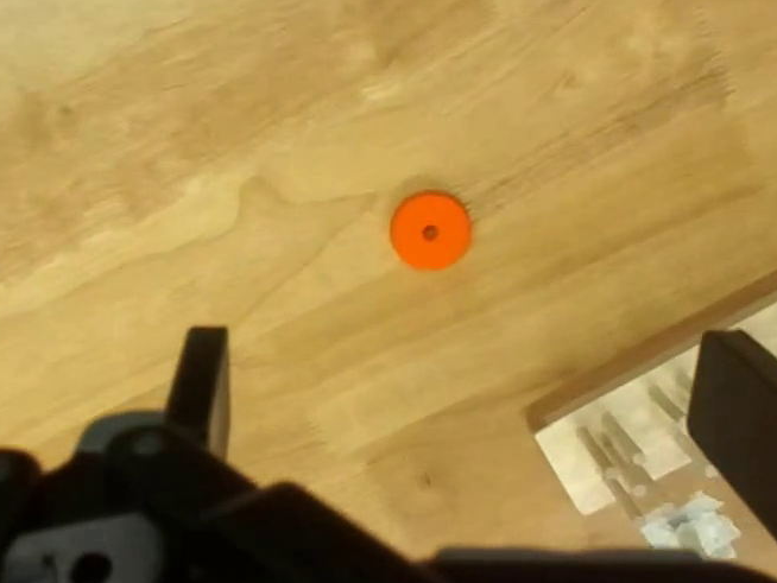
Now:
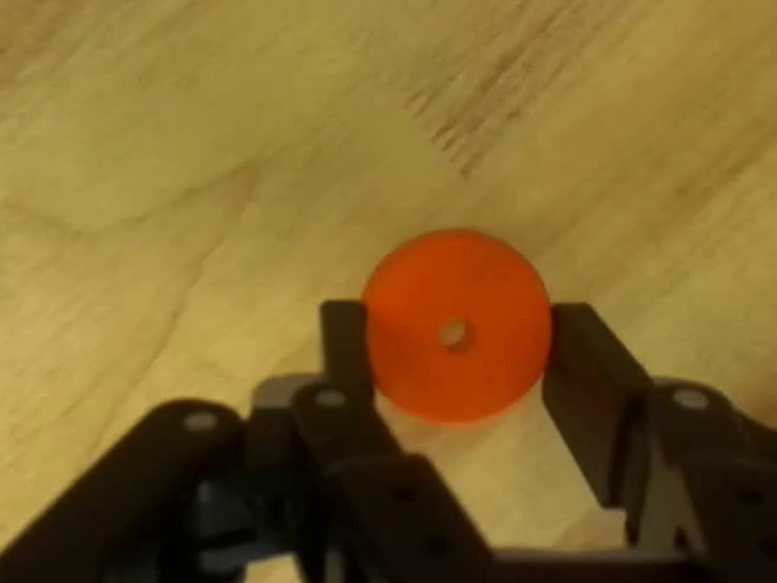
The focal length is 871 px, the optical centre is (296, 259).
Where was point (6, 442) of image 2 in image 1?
[222, 285]
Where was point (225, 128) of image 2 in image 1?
[367, 174]
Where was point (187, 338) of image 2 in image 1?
[320, 263]
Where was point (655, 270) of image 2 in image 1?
[540, 293]
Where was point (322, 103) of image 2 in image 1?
[415, 176]
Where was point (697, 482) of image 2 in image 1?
on the gripper
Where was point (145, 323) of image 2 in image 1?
[303, 250]
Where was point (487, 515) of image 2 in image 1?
[430, 381]
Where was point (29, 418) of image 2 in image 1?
[236, 277]
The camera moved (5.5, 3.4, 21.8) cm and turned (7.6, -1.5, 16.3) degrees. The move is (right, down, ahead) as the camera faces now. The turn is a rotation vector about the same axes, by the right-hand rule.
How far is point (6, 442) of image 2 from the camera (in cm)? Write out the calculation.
Same point in image 1: (222, 285)
Lens distortion: small
Corrected for the turn = (222, 285) rotated by (-7.6, 1.5, -16.3) degrees = (271, 417)
Disparity in x = 271 - 6 = 265 px
Pixels from centre = 271 - 296 = -25 px
Depth = (focal length * move right - pixels from centre * move ahead) / disparity = (871 * 5.5 - (-25) * 21.8) / 265 = (4790.5 - (-545)) / 265 = 5335.5 / 265 = 20.1 cm
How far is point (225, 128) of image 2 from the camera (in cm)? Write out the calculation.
Same point in image 1: (367, 174)
Lens distortion: small
Corrected for the turn = (367, 174) rotated by (-7.6, 1.5, -16.3) degrees = (379, 269)
Disparity in x = 379 - 225 = 154 px
Pixels from centre = 379 - 296 = 83 px
Depth = (focal length * move right - pixels from centre * move ahead) / disparity = (871 * 5.5 - 83 * 21.8) / 154 = (4790.5 - 1809.4) / 154 = 2981.1 / 154 = 19.4 cm
